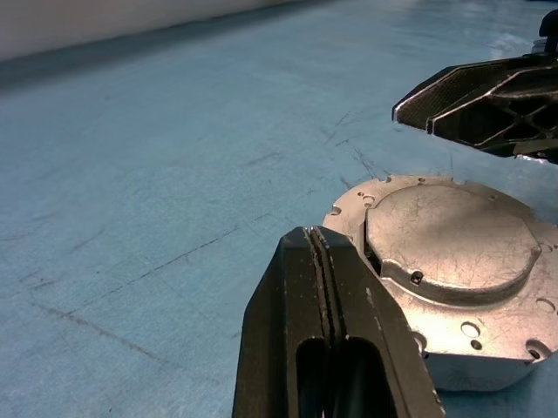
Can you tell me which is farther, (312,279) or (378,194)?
(378,194)

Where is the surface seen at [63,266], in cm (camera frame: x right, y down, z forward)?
(-11.3, 2.8, 17.8)

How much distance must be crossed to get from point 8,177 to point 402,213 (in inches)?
10.68

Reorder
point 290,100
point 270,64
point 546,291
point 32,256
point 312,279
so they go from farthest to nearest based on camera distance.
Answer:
point 270,64
point 290,100
point 32,256
point 546,291
point 312,279

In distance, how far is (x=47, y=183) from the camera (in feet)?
0.780

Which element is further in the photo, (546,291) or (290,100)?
(290,100)

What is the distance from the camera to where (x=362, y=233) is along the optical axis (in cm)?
13.1

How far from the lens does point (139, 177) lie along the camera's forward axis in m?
0.239

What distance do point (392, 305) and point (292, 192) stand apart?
0.158m

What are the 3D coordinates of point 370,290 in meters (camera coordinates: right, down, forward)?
(0.019, 0.016, 0.070)

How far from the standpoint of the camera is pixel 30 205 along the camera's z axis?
21.8 centimetres

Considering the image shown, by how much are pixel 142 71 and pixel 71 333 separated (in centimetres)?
35.4

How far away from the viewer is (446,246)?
119 mm

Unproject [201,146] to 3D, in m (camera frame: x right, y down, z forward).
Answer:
(-0.061, -0.052, 0.270)

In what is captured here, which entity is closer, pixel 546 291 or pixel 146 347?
pixel 546 291

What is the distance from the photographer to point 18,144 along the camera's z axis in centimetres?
28.3

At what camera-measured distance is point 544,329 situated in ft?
0.341

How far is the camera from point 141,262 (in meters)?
0.179

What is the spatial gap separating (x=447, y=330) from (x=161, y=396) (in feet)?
0.341

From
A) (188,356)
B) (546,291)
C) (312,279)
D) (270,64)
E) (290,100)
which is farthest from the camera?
(270,64)

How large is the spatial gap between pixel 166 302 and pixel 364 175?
6.09 inches

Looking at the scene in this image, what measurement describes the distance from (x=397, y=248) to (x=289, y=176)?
129 mm

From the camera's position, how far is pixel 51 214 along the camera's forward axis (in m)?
0.210
